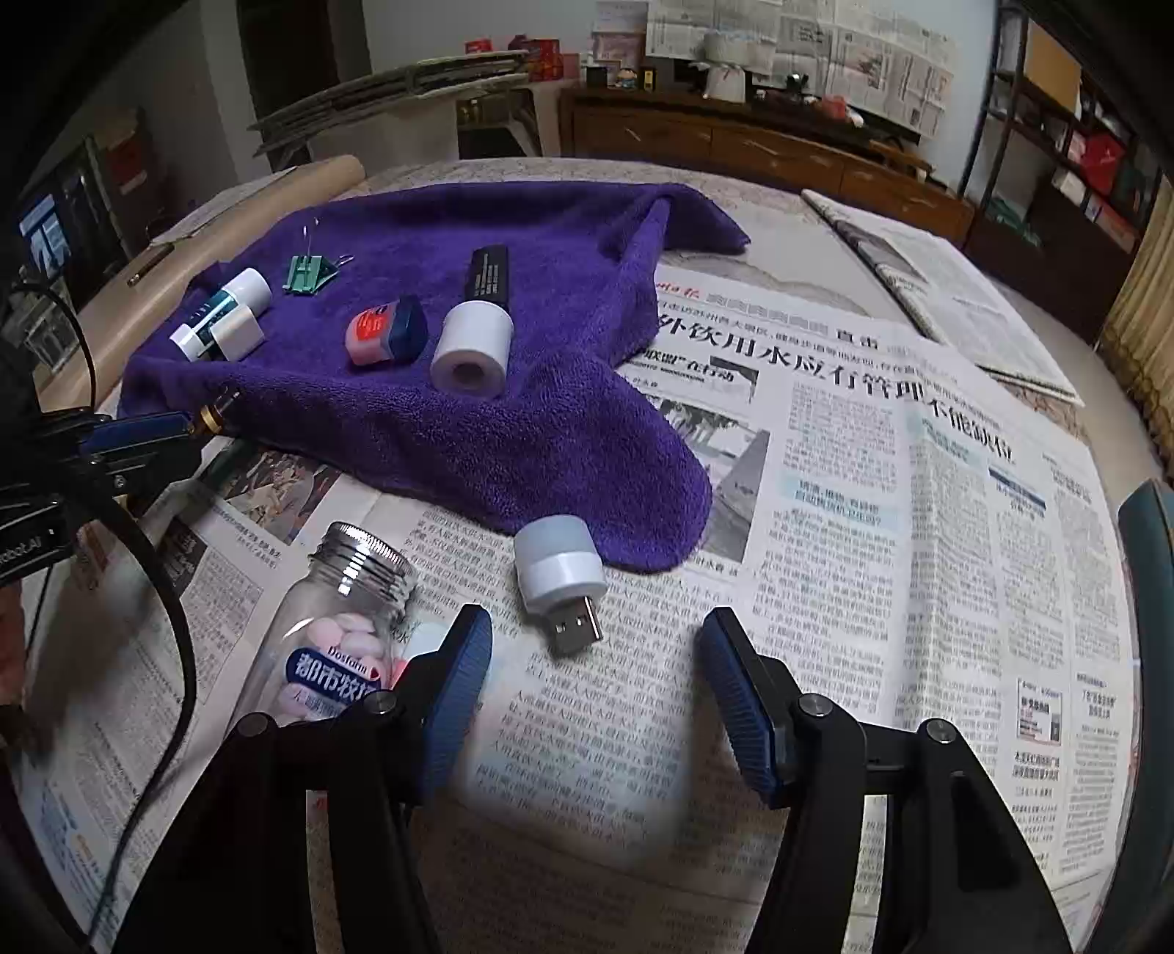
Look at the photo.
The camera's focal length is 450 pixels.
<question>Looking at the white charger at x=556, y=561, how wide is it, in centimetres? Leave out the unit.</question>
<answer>2.1</answer>
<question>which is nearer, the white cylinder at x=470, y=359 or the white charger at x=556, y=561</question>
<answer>white charger</answer>
